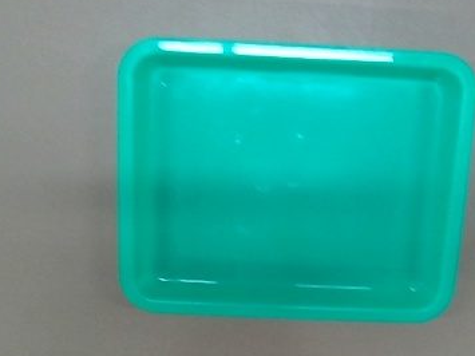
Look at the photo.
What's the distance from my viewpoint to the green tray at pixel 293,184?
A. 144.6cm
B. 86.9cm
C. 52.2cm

C

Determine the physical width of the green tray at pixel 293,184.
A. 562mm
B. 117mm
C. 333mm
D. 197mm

C

